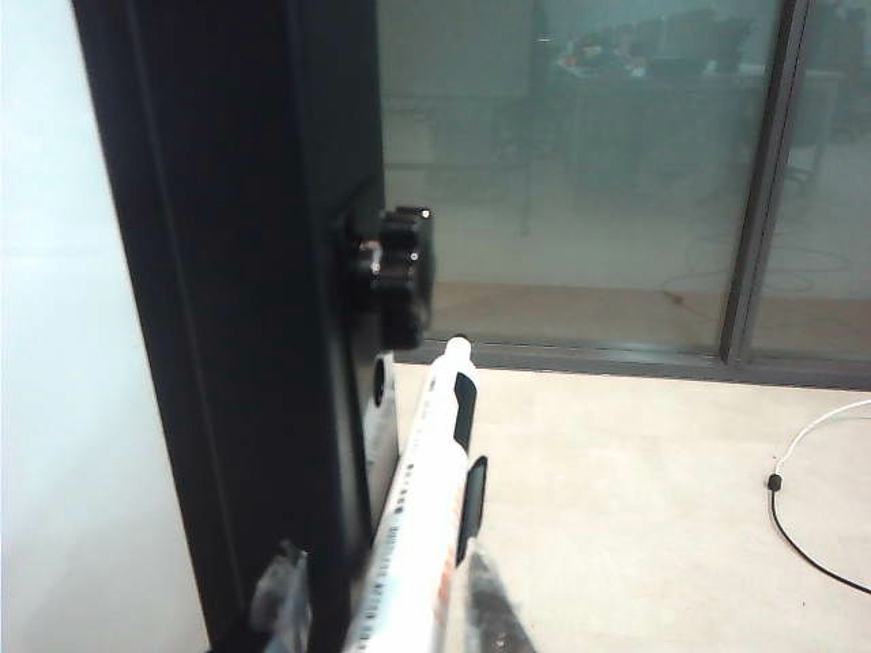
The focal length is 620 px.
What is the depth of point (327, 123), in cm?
8.1
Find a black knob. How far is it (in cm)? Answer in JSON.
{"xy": [398, 261], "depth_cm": 8.9}
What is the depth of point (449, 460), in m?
0.125
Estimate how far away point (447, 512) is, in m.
0.112
